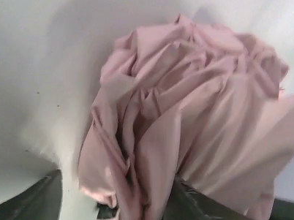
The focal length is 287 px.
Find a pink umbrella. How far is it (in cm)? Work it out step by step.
Position in the image: (197, 111)
Opposite edges: (96, 96), (274, 182)
Size in the image = √((274 - 96)² + (182 - 96)²) = 198 px
Physical size ≈ 10.1 cm
Distance = focal length × physical size / size in the image = 287 × 10.1 / 198 = 14.6 cm
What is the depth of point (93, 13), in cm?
11.6
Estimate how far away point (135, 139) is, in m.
0.137
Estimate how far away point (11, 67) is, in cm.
10.3
